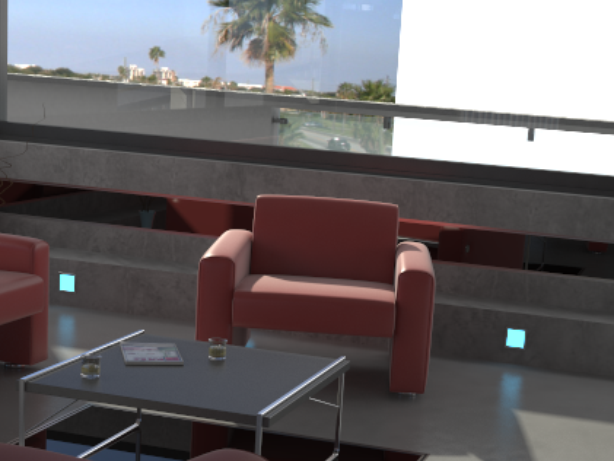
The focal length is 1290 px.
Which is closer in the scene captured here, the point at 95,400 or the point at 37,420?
the point at 95,400

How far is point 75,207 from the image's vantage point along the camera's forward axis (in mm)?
8639

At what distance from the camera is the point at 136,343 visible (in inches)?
213

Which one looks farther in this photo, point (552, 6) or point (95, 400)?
point (552, 6)

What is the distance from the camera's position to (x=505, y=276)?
7779 mm

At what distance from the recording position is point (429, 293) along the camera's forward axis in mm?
6378

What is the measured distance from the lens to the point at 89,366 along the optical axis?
191 inches

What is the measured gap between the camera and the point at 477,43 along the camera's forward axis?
7.89 meters

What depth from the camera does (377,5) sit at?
26.4ft

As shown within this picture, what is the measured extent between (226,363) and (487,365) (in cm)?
253

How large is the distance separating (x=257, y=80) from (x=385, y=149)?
3.09 ft

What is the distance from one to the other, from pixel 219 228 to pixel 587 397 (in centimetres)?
274

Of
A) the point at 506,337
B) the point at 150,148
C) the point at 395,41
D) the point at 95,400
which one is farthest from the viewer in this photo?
the point at 150,148

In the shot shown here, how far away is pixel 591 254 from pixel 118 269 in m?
2.91

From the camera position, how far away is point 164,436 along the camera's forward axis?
5605 mm

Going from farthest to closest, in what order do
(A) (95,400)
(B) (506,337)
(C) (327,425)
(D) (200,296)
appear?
(B) (506,337), (D) (200,296), (C) (327,425), (A) (95,400)

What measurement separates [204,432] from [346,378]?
131 cm

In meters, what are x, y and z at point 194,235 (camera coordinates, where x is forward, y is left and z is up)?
(8.40, 0.72, -0.04)

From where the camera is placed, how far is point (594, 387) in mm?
6966

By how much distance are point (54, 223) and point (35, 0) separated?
57.7 inches

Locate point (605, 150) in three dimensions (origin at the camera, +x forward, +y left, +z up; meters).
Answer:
(7.71, -1.78, 0.47)

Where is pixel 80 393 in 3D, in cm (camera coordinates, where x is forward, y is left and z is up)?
(469, 82, -59)
